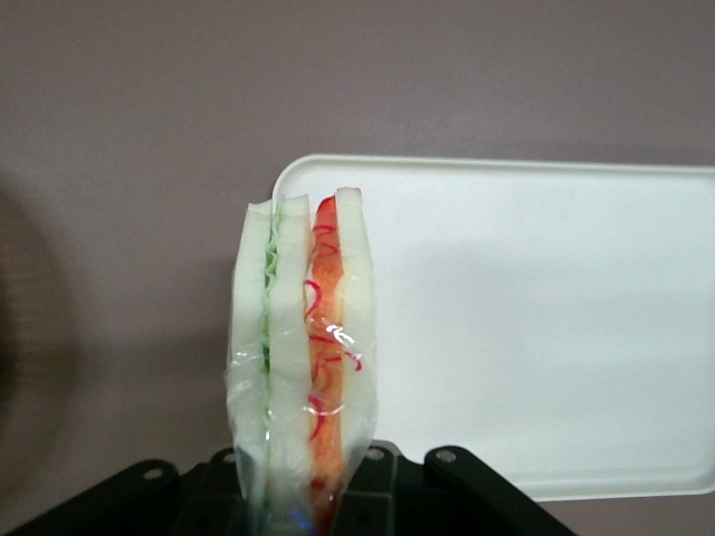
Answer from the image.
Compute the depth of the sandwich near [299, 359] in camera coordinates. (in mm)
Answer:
109 millimetres
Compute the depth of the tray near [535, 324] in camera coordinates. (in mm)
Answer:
345 millimetres
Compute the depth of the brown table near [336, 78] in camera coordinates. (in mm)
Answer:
322 millimetres
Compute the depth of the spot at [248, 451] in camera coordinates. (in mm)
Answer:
103 millimetres
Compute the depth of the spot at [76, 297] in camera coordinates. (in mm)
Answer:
313 millimetres
